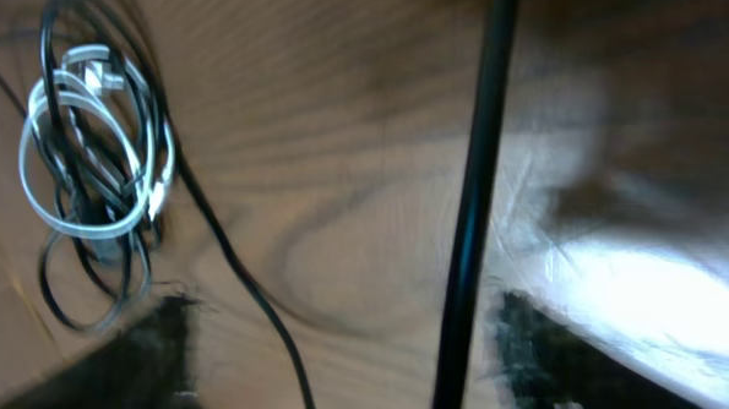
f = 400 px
### How far ahead of the fingertips, along the approach axis, is the dark bar (centimeters)?
around 3.3 cm

### Quick one: lateral offset from the jaws to the dark bar (centimeters)?
right 4.1 cm

### Up or down from the gripper's aim in the wrist cam: how far to the dark bar (centimeters)?
up 6.9 cm

